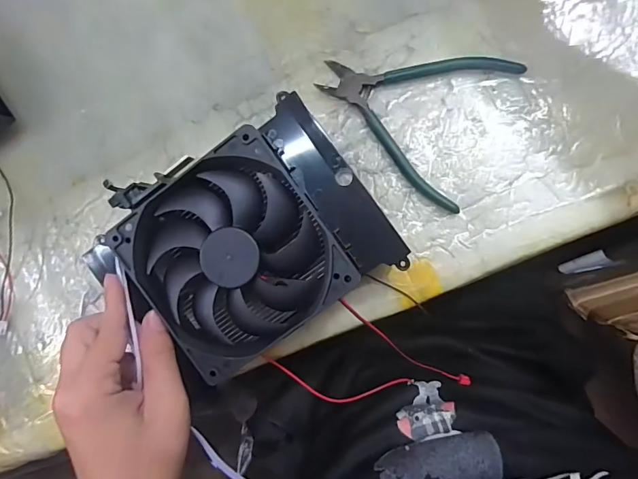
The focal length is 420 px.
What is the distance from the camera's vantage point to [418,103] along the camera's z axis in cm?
32.6

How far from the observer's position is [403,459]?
277 mm

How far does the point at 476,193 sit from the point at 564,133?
0.076 metres

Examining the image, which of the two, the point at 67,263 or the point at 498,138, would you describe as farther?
the point at 67,263

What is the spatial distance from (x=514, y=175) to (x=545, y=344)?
225mm

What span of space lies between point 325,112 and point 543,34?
0.171 meters

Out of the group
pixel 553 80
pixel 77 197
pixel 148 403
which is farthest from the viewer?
pixel 77 197

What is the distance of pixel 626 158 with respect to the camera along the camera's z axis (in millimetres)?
301

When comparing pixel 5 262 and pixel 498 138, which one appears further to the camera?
pixel 5 262

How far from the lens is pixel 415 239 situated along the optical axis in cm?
32.6

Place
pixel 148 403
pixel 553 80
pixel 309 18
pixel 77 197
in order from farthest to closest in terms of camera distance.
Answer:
1. pixel 77 197
2. pixel 309 18
3. pixel 553 80
4. pixel 148 403

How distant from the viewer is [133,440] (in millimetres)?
233

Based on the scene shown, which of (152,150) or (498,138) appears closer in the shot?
(498,138)

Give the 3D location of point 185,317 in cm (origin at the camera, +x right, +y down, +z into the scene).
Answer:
(-8.7, 5.1, 27.0)

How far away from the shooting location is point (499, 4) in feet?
1.035

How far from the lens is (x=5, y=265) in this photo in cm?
38.4

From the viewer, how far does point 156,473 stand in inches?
9.29

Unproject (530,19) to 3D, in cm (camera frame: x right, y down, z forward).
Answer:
(15.8, -16.4, 31.0)

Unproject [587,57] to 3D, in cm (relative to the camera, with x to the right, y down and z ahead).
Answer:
(19.5, -13.2, 30.1)

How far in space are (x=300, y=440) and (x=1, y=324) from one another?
1.100 ft

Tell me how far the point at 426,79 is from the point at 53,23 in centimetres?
33.2

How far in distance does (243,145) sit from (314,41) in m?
0.140

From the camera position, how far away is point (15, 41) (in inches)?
15.04
